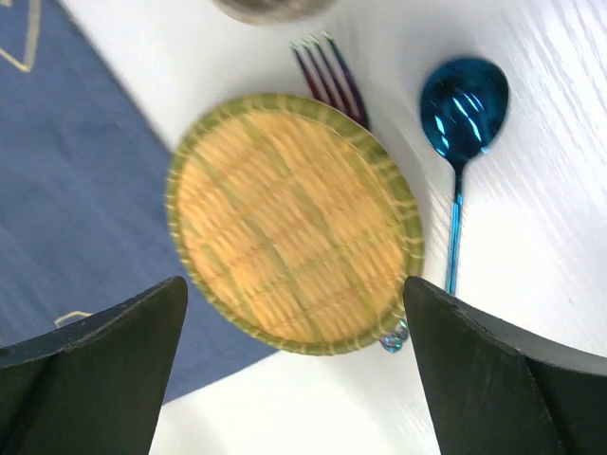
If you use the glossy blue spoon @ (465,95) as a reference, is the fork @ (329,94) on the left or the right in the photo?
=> left
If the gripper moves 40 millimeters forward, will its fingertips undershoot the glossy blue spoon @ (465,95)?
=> yep
